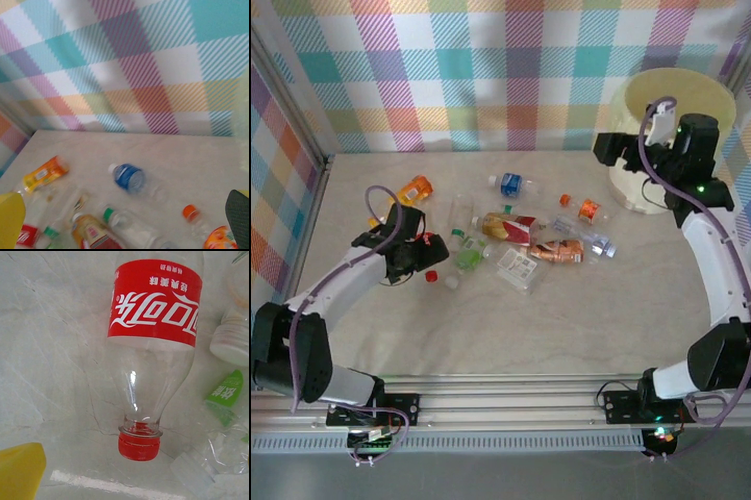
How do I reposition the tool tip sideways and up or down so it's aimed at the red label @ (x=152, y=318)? Right: 4 millimetres; up: 51 millimetres.
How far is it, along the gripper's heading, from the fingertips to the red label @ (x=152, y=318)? Approximately 51 millimetres.
